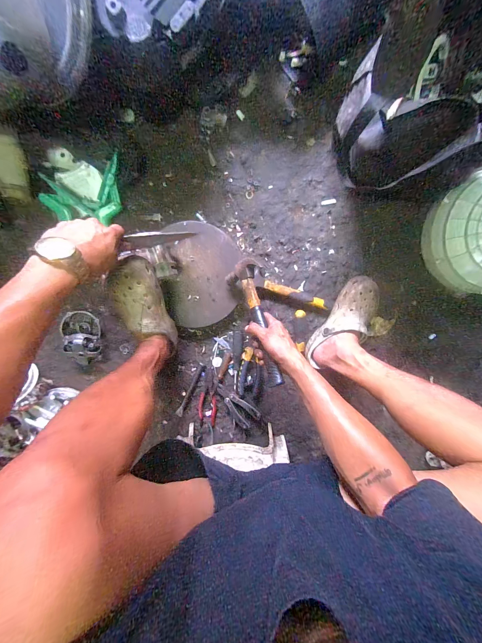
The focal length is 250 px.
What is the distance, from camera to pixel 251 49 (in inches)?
20.80

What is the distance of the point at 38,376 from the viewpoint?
24.66 inches

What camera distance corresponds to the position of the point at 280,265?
26.88 inches

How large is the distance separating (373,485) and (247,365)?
1.285 ft

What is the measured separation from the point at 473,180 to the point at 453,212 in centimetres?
8.1

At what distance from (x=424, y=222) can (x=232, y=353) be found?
1.958 feet

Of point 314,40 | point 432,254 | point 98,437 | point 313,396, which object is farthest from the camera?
point 432,254

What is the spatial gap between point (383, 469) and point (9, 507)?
0.395 meters

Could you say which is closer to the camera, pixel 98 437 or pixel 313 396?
pixel 98 437

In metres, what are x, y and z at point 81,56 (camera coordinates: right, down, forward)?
(-0.240, -0.397, 0.380)

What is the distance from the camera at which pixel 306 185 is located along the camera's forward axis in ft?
2.126

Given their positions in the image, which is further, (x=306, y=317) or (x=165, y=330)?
(x=306, y=317)

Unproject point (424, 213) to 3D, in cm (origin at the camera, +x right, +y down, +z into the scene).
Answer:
(45.8, -27.0, 63.3)

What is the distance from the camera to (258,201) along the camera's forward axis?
65.2cm

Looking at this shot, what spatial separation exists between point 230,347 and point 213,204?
0.376 metres

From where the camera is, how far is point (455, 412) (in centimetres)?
40.0

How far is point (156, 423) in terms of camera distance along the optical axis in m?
0.701

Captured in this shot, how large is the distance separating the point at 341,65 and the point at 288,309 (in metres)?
0.561

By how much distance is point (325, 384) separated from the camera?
43.4cm

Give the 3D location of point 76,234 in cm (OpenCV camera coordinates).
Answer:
(-22.7, -12.0, 35.1)

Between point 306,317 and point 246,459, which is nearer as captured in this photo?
point 246,459

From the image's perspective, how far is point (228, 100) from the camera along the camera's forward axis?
588 mm

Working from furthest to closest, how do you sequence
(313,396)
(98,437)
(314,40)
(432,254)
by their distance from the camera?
1. (432,254)
2. (314,40)
3. (313,396)
4. (98,437)
